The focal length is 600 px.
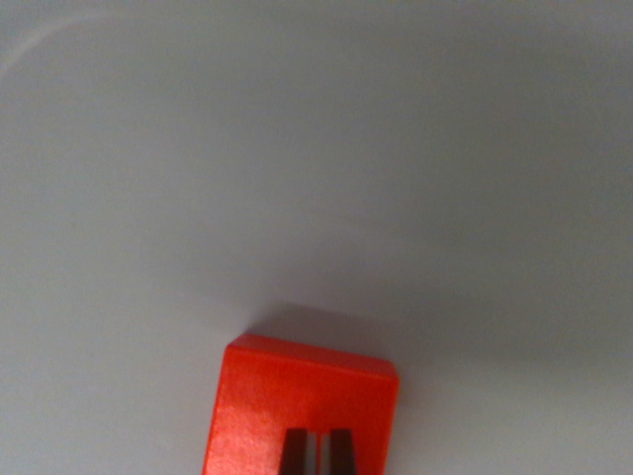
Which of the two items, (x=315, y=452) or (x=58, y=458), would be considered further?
(x=58, y=458)

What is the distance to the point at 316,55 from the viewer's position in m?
0.170

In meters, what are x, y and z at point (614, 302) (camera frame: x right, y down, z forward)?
(0.079, 0.016, 0.165)

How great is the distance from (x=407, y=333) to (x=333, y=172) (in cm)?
5.0

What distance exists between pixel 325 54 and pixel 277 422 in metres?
0.100

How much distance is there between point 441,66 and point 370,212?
0.146 ft

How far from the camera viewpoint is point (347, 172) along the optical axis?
169mm

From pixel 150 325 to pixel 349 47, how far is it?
0.096 meters

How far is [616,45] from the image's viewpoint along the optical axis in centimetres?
16.5

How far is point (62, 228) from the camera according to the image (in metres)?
0.175

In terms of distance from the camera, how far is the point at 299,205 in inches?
6.70

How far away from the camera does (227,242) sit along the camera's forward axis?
17.1 centimetres

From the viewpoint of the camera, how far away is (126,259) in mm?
173

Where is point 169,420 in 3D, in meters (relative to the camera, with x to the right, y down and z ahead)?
(-0.043, 0.050, 0.172)

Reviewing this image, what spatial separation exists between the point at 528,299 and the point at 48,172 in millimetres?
140

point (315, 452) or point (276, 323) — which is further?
point (276, 323)

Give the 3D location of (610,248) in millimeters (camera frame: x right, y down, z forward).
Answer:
(78, 1, 165)

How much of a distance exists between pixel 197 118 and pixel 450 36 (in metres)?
0.074

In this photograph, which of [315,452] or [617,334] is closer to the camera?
[315,452]

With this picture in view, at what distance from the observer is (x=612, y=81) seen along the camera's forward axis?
165 mm

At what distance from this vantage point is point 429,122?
0.168m
